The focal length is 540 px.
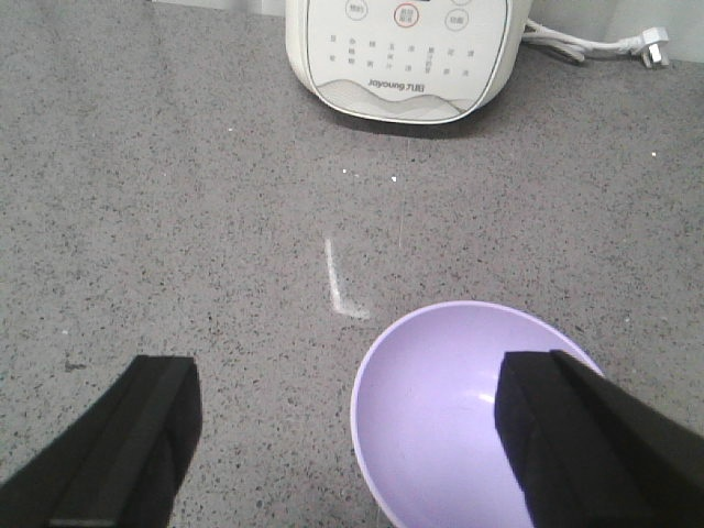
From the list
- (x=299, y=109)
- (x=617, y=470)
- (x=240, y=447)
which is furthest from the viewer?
(x=299, y=109)

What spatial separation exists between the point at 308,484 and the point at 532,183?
29.6 centimetres

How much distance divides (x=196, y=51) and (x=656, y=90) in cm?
45.9

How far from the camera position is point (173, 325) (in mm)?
354

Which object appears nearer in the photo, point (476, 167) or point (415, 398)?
point (415, 398)

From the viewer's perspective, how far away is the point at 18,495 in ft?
0.24

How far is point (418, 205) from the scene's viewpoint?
0.43 meters

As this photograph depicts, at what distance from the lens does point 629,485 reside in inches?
3.11

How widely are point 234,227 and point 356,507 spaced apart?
0.698ft

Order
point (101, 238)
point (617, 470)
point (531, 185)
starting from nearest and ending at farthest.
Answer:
point (617, 470) < point (101, 238) < point (531, 185)

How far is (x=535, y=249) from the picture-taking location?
408mm

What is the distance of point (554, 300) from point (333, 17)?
26.0 centimetres

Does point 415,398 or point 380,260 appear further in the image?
point 380,260

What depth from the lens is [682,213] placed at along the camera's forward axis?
44.0cm

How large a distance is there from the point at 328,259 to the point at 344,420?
11.9 centimetres

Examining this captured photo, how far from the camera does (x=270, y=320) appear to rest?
0.36 meters

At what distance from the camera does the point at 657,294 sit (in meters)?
0.39

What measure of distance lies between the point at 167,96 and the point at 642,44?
1.546ft

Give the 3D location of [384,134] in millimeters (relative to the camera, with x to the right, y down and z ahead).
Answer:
(29, -99, 484)

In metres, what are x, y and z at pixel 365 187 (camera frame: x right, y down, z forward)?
(0.011, -0.048, 0.441)

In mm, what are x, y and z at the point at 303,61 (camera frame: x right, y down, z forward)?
(-40, -152, 447)

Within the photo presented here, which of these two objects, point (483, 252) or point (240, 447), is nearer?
point (240, 447)

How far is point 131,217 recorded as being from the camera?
0.41 meters
